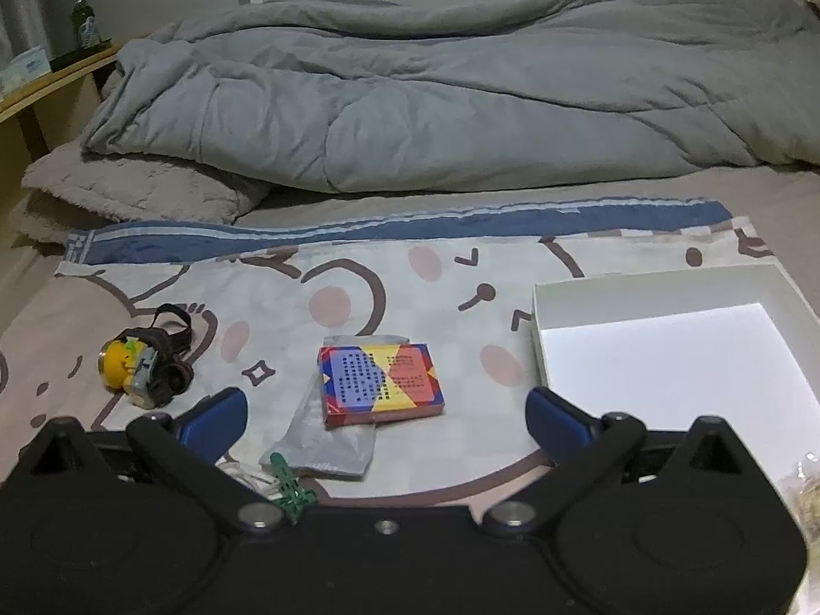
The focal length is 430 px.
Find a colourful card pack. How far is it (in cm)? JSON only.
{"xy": [369, 382], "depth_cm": 31.5}
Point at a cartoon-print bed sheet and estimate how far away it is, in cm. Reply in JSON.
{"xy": [263, 310], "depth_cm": 43.5}
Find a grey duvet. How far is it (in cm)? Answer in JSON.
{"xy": [578, 85], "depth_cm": 54.6}
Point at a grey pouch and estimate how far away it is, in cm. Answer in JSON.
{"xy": [344, 450], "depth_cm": 29.4}
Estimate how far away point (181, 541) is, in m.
0.045
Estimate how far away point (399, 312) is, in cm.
39.7
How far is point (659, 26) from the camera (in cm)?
64.1
